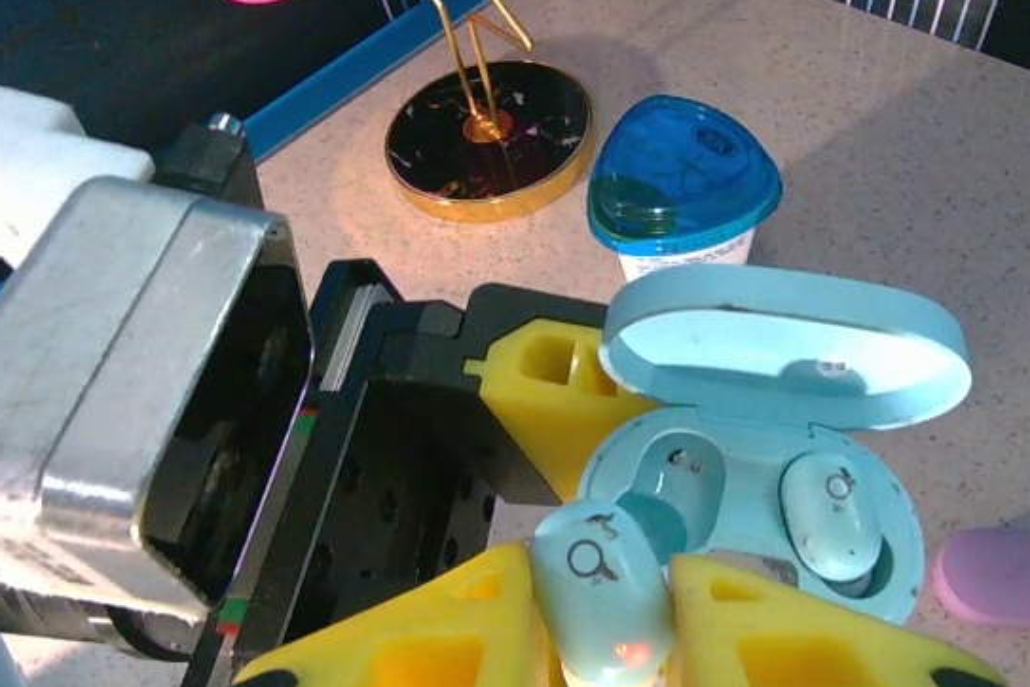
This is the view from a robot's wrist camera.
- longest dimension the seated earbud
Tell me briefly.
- Maybe 2.2 centimetres.
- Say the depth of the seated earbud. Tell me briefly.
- 12.0 centimetres or so.
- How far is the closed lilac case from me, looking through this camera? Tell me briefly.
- Close to 32.0 centimetres.
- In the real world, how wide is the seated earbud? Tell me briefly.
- I'd estimate 1.4 centimetres.
